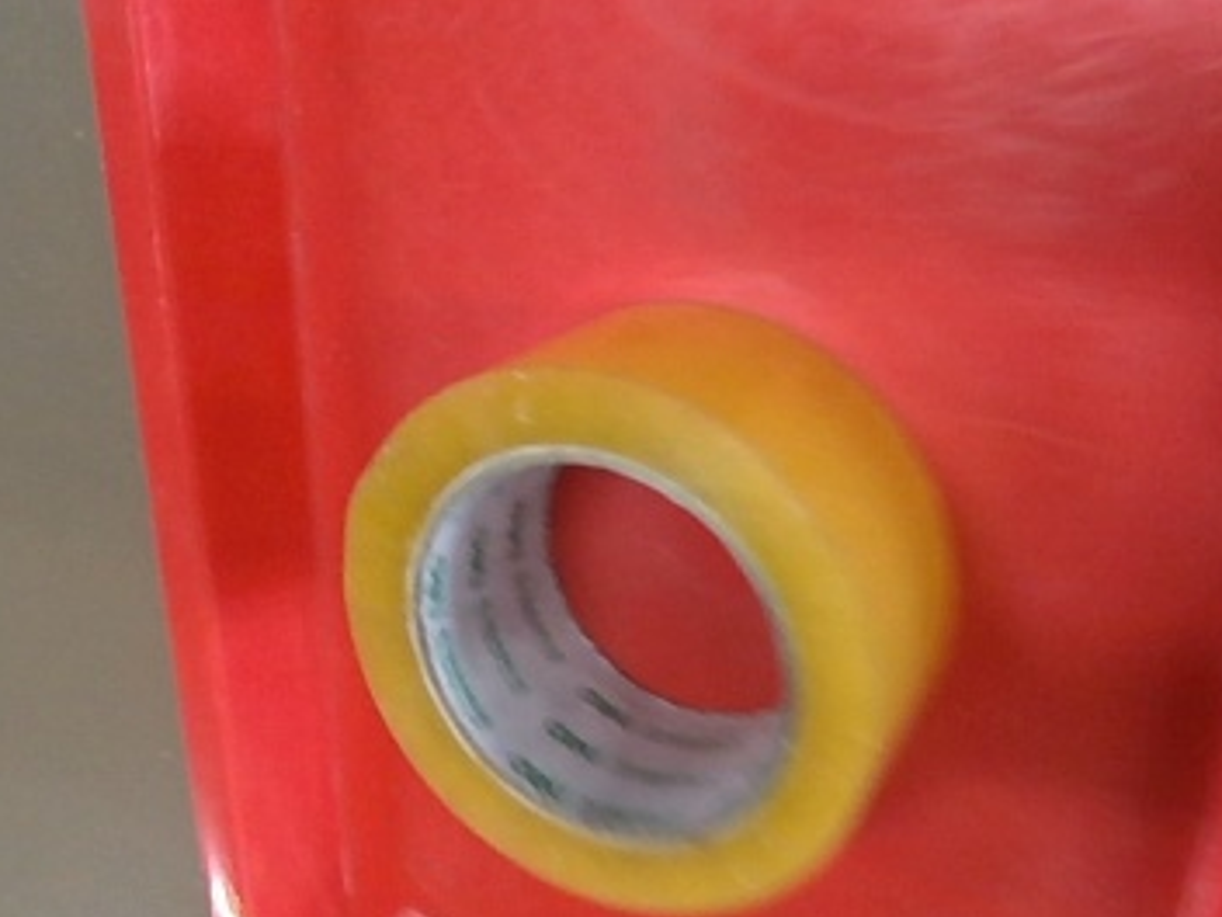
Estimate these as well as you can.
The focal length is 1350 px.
If you measured from the camera, would the plain red tray or the tape be closer? Answer: plain red tray
Can I get the width of the tape (cm)? No need to be exact. Just the number. Answer: 12
